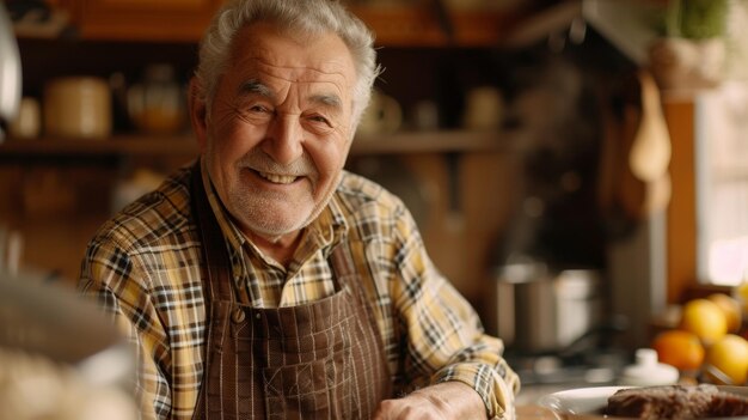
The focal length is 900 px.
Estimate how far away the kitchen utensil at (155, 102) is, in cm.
338.5
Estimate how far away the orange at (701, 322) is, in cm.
222.7
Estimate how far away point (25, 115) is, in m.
3.236
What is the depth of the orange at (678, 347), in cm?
196.7
